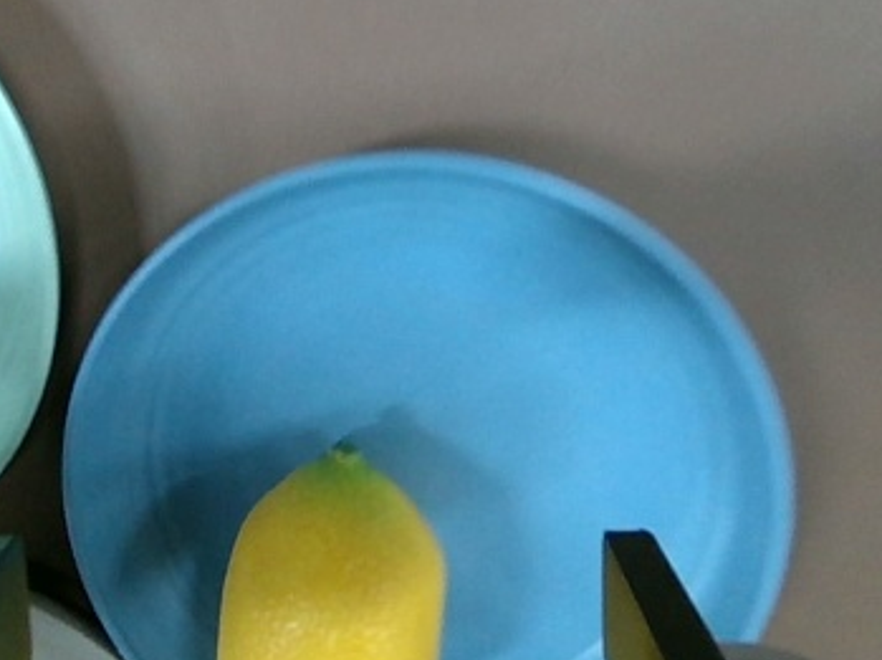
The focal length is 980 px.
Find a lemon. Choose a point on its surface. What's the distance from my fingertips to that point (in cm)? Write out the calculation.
Where the fingertips would meet: pixel (318, 547), depth ~ 16.4 cm
Lemon: pixel (332, 623), depth ~ 22.0 cm
Ahead = object depth - fingertip depth = 22.0 - 16.4 = 5.6 cm
Right of the fingertips ~ -0.1 cm
Down from the fingertips ~ 3.8 cm
Total distance = sqrt(ahead**2 + right**2 + down**2) = sqrt(5.6**2 + (-0.1)**2 + 3.8**2) = 6.8 cm
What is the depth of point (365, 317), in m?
0.26
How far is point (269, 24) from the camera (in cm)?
25.8
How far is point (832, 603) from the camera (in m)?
0.27
